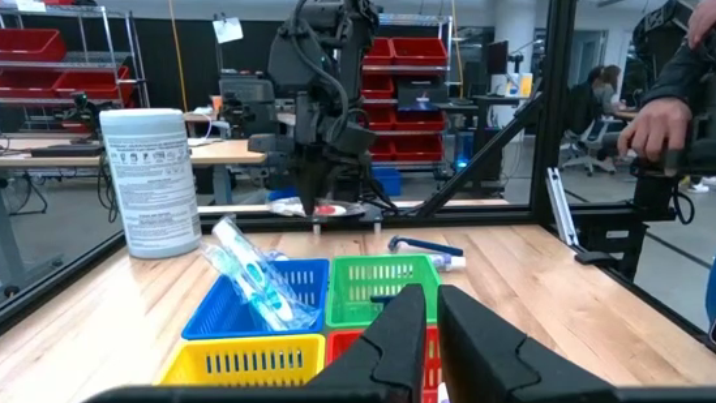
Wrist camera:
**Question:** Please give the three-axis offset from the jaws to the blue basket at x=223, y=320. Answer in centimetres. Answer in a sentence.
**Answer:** Travel 17.0 centimetres to the left, 15.4 centimetres down and 24.6 centimetres forward.

